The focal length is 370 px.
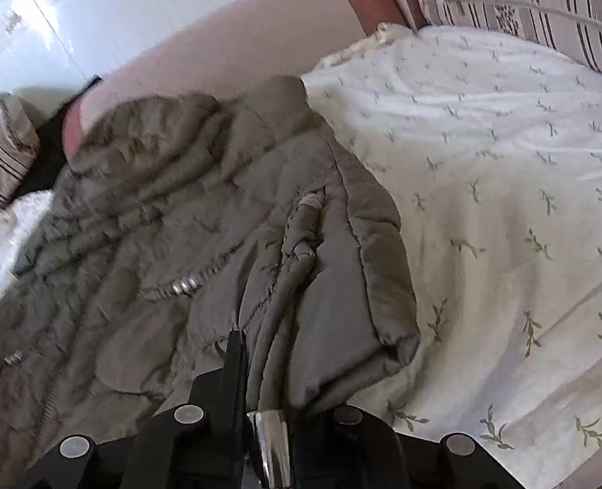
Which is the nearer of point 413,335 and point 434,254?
point 413,335

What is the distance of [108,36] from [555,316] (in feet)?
3.663

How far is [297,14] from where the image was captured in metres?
0.640

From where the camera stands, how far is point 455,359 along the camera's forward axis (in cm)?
17.4

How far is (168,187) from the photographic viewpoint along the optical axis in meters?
0.403

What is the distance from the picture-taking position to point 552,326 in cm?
15.5

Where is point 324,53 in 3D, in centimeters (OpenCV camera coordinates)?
(5.3, -37.6, 66.1)

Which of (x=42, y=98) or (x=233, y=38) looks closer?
(x=233, y=38)

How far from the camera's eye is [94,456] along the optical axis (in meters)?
0.059

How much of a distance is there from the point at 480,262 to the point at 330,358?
158mm

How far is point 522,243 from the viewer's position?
20.0 centimetres

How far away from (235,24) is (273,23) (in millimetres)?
80

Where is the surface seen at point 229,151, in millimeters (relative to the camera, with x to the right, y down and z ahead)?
(-80, -105, 406)

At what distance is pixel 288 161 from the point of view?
341 millimetres

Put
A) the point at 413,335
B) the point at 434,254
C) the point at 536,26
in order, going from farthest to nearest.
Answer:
the point at 536,26
the point at 434,254
the point at 413,335

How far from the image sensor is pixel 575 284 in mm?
163

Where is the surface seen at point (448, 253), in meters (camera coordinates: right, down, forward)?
(0.095, 0.006, 0.225)

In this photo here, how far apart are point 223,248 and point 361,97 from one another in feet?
1.018

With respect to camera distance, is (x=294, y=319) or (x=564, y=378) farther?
(x=564, y=378)

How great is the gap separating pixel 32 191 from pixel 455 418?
1011mm

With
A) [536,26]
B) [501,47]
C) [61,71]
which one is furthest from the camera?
[61,71]

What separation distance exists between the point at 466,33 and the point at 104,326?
0.654 m

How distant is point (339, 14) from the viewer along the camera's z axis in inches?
25.01
